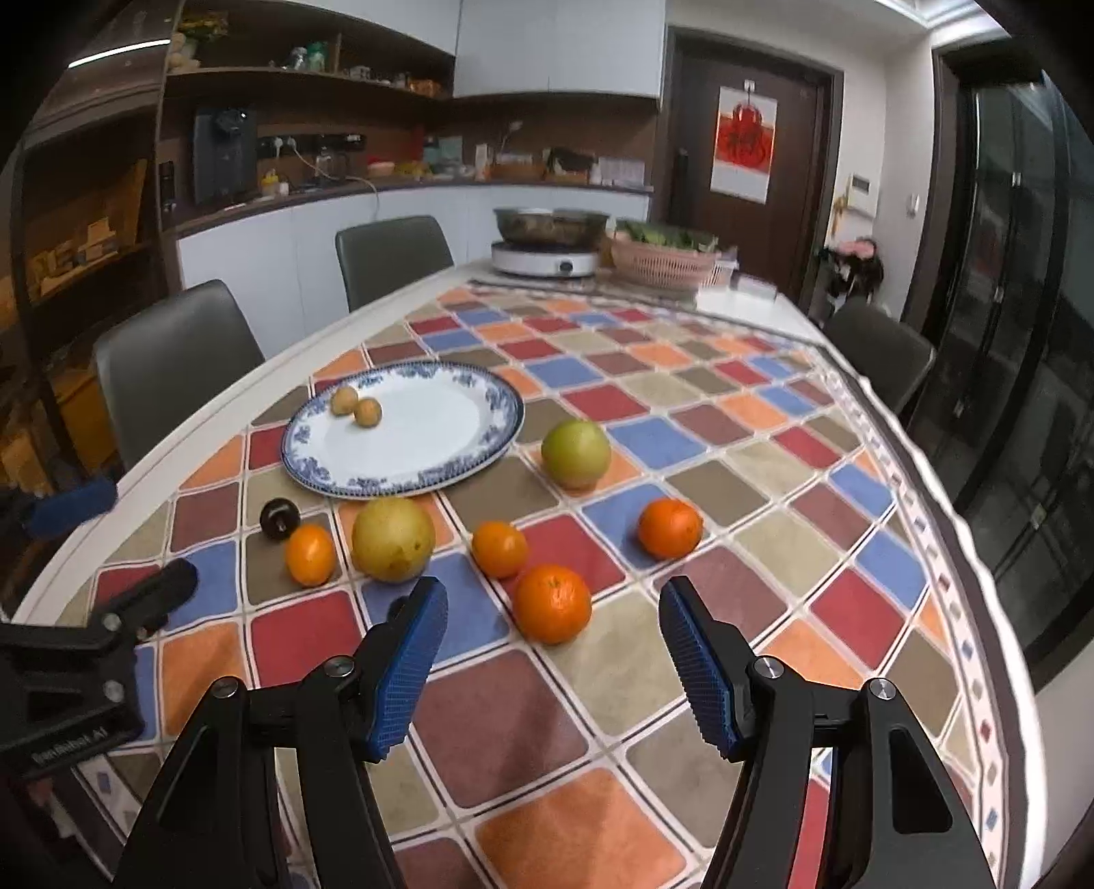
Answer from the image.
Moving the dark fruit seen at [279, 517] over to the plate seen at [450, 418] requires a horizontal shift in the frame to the right.
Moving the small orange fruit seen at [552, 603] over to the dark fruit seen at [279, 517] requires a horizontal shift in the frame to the left.
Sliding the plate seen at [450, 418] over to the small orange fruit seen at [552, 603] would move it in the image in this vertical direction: down.
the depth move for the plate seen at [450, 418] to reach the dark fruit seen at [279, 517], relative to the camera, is closer
